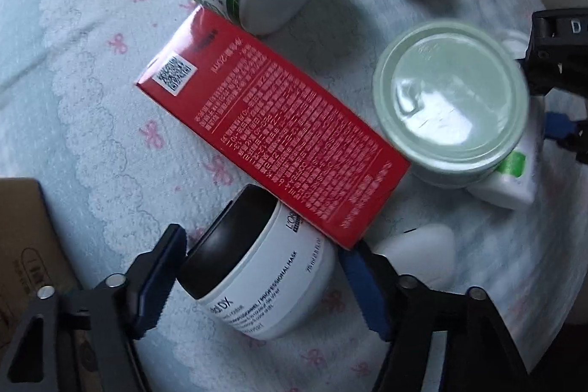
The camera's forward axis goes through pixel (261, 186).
Write the position of the black lid relative to the camera as x, y, z, in mm, using the axes x right, y down, z forward. (-7, 20, 82)
